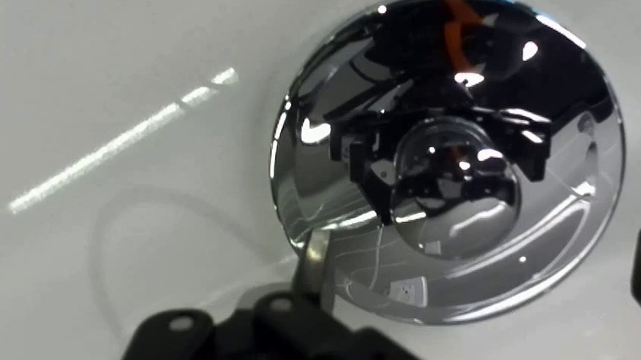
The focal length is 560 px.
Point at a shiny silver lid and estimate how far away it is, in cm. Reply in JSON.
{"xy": [450, 75], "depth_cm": 18.7}
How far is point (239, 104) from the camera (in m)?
0.209
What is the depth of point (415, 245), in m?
0.198
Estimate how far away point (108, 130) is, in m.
0.214
